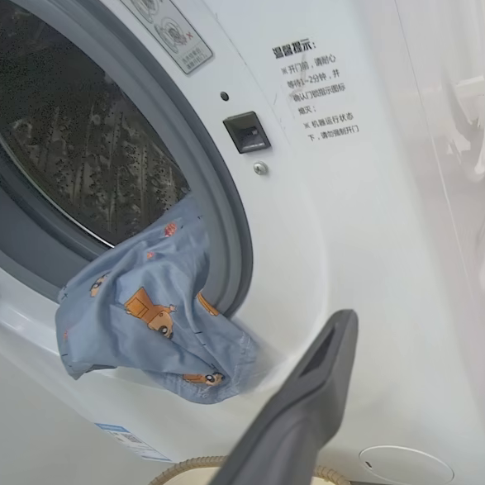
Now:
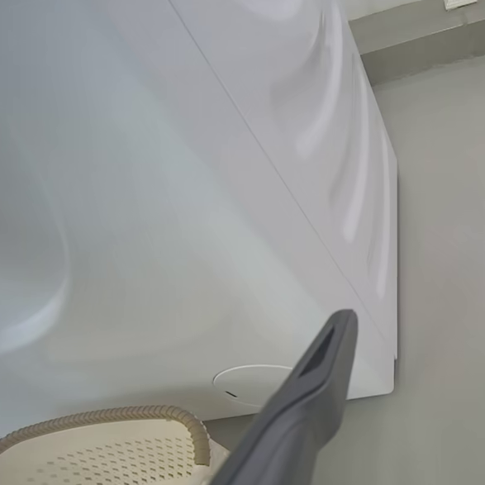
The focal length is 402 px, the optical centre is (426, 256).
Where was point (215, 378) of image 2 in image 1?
[364, 449]
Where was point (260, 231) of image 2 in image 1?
[464, 356]
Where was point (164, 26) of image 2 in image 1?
[445, 213]
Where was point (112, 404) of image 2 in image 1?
hidden
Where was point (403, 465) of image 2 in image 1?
out of view
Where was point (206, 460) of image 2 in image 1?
out of view
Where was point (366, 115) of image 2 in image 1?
out of view
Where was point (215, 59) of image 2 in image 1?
[458, 226]
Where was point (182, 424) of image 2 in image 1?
out of view
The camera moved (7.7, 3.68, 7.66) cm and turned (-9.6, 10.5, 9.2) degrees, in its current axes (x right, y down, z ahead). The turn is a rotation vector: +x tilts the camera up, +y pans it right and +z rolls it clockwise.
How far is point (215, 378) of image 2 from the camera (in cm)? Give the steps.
Match in image 1: (364, 449)
Lens distortion: small
Corrected for the turn = (364, 449) rotated by (9.6, -10.5, -9.2) degrees = (319, 390)
Parallax in x = 319 − 215 = 104 px
Pixels from centre = 319 − 426 = -107 px
Depth = (focal length × move right − pixels from centre × move ahead) ÷ parallax = (402 × 7.7 − (-107) × 7.66) ÷ 104 = (3095.4 − (-819.62)) ÷ 104 = 3915.02 ÷ 104 = 37.6 cm
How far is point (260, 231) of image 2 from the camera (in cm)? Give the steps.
Match in image 1: (464, 356)
Lens distortion: small
Corrected for the turn = (464, 356) rotated by (9.6, -10.5, -9.2) degrees = (400, 285)
Parallax in x = 400 − 260 = 140 px
Pixels from centre = 400 − 426 = -26 px
Depth = (focal length × move right − pixels from centre × move ahead) ÷ parallax = (402 × 7.7 − (-26) × 7.66) ÷ 140 = (3095.4 − (-199.16)) ÷ 140 = 3294.56 ÷ 140 = 23.5 cm
